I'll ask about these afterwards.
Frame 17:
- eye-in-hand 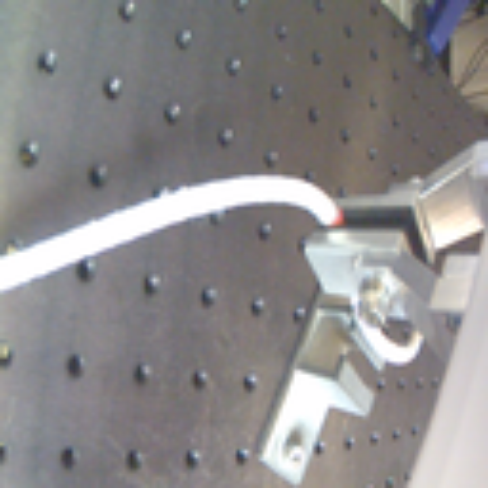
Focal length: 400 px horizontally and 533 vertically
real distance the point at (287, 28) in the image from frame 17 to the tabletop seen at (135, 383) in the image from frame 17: 14.0 cm
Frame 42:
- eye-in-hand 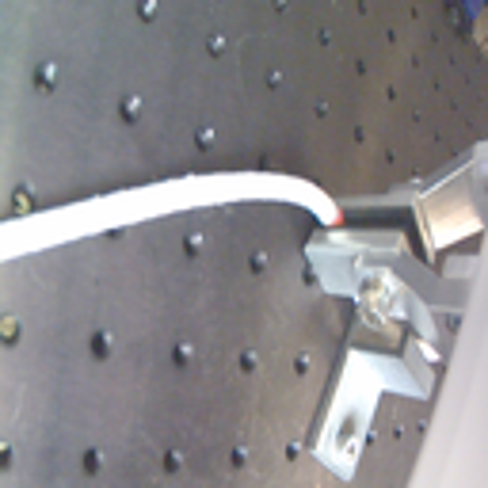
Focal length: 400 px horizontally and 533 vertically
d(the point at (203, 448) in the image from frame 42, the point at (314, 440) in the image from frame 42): 4.7 cm
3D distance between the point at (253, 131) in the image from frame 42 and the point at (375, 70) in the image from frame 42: 8.0 cm
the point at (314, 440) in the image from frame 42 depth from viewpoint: 14.3 cm
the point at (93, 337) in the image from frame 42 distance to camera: 10.0 cm
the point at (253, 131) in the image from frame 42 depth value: 13.2 cm
